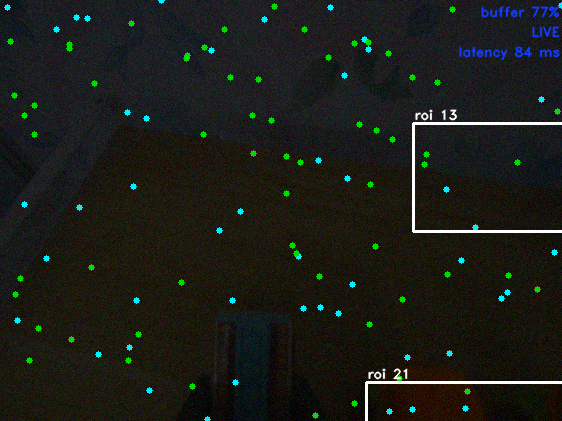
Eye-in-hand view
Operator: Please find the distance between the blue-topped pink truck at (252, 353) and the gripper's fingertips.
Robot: 2.1 cm.
